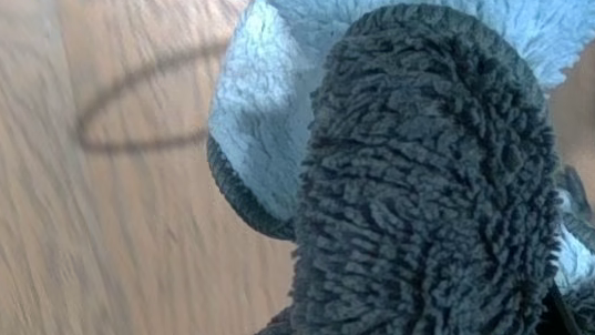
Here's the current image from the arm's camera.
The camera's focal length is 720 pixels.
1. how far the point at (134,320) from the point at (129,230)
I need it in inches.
about 2.4 in
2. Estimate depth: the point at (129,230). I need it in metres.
about 0.423 m
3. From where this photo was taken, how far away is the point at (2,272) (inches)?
about 17.1 in
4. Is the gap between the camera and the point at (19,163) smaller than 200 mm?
no
